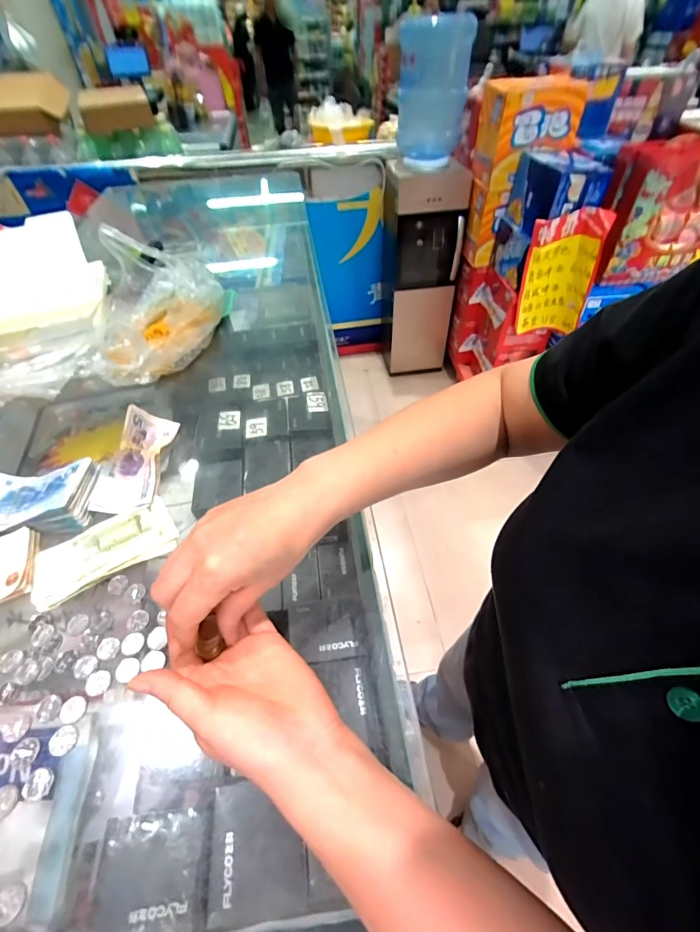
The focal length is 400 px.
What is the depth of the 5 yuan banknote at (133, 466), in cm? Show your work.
Edges: (154, 415), (113, 515)
Physical size ≈ 12.4 cm
Apparent size = sqrt((154 - 113)^2 + (515 - 415)^2) = 108 px
Distance = focal length * physical size / apparent size = 400 * 12.4 / 108 = 45.9 cm
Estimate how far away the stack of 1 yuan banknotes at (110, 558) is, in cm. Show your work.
Edges: (30, 590), (173, 522)
Physical size ≈ 15.6 cm
Apparent size = sqrt((173 - 30)^2 + (590 - 522)^2) = 158 px
Distance = focal length * physical size / apparent size = 400 * 15.6 / 158 = 39.5 cm
